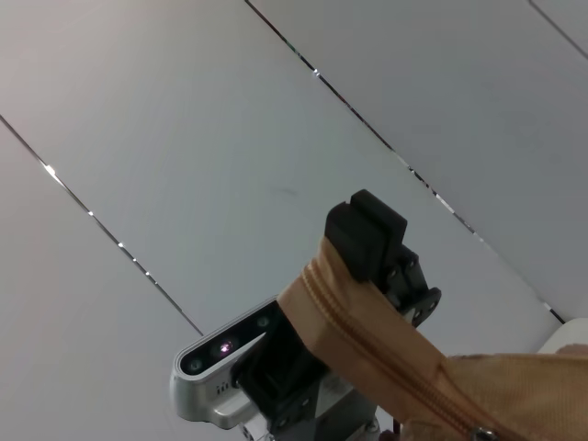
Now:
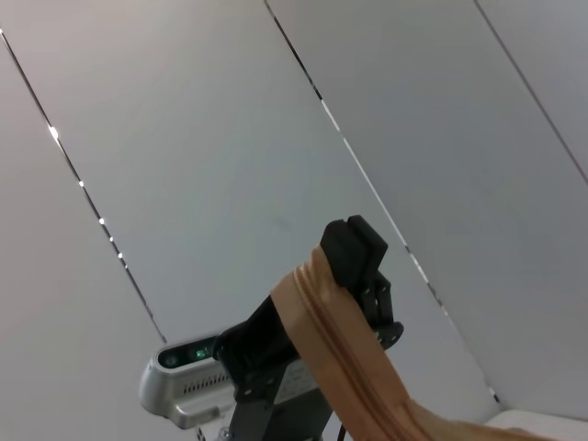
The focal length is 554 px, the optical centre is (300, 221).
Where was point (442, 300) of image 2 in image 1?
[475, 229]
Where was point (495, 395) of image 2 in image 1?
[552, 310]
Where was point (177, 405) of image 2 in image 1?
[215, 408]
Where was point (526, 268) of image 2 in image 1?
[551, 171]
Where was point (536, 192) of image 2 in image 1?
[541, 88]
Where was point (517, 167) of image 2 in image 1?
[515, 67]
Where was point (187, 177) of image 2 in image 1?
[184, 172]
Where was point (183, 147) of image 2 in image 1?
[171, 142]
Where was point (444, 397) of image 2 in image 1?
[499, 323]
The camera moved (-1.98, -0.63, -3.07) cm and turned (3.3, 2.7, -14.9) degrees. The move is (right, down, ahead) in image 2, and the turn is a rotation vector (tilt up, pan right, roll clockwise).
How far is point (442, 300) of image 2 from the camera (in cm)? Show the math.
Same point in image 1: (475, 229)
Lens distortion: small
With the camera's turn undone = (475, 229) rotated by (-3.3, -2.7, 14.9) degrees = (436, 301)
Parallax in x = 436 - 442 = -6 px, too small to triangulate
Depth by eye: about 87.8 cm
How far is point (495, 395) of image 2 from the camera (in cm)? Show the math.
Same point in image 1: (552, 310)
Lens distortion: small
With the camera's turn undone = (552, 310) rotated by (-3.3, -2.7, 14.9) degrees = (490, 399)
Parallax in x = 490 - 495 = -5 px, too small to triangulate
Depth by eye: about 86.5 cm
